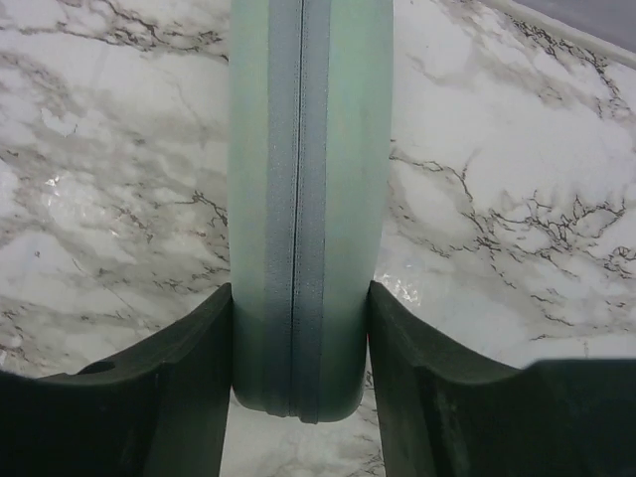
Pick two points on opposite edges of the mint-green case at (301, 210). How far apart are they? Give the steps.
Real size ≈ 5.1 cm
Edge pixels: (228, 210), (383, 211)
Size in the image = √((383 - 228)² + (211 - 210)²) = 155 px
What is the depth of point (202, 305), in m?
0.117
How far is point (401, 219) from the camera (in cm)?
19.4
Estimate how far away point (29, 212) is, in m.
0.173
